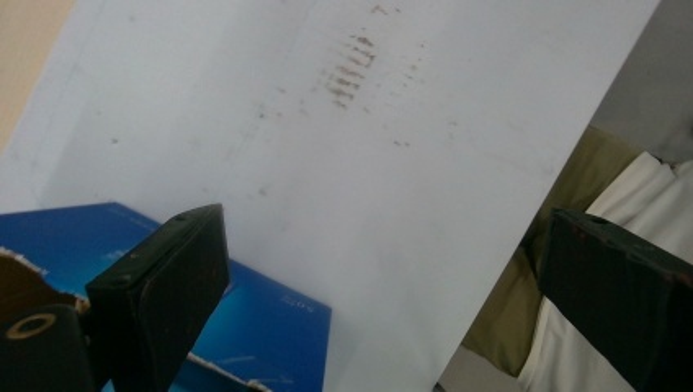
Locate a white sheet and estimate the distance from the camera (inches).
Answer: [393, 147], 13.9 in
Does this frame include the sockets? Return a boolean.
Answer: False
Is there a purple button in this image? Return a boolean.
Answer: False
